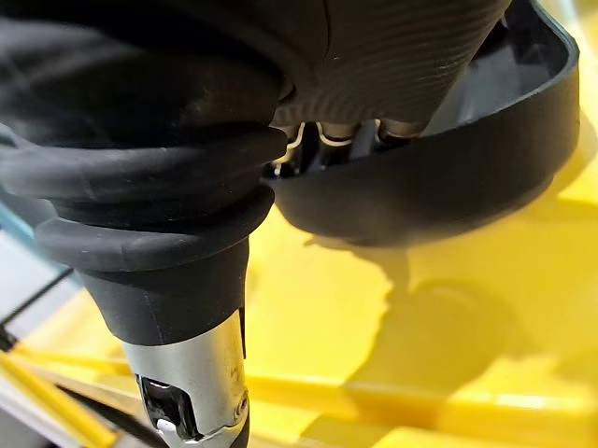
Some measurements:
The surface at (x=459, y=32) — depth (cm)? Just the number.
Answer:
6.3
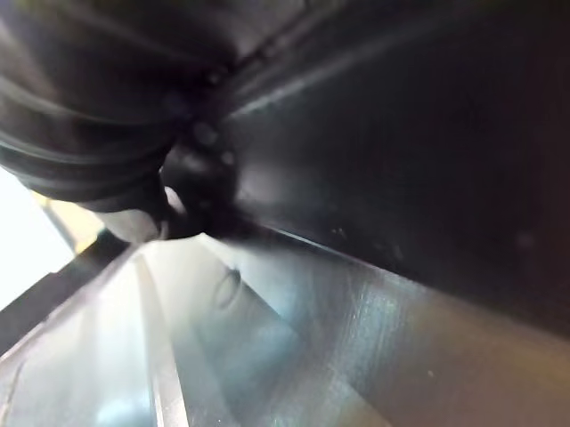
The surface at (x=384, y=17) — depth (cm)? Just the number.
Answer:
3.8
